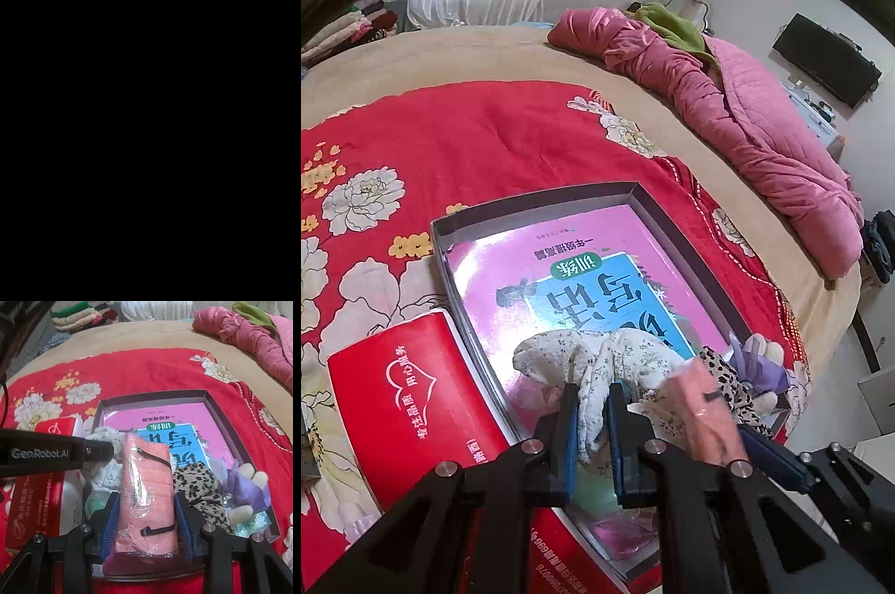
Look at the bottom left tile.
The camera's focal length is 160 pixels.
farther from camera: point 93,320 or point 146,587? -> Point 93,320.
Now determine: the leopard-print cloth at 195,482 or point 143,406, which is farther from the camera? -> Point 143,406.
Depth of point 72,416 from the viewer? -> 0.338 metres.
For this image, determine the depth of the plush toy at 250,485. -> 0.134 metres.
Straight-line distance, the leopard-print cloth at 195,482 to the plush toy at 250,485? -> 0.058 metres.
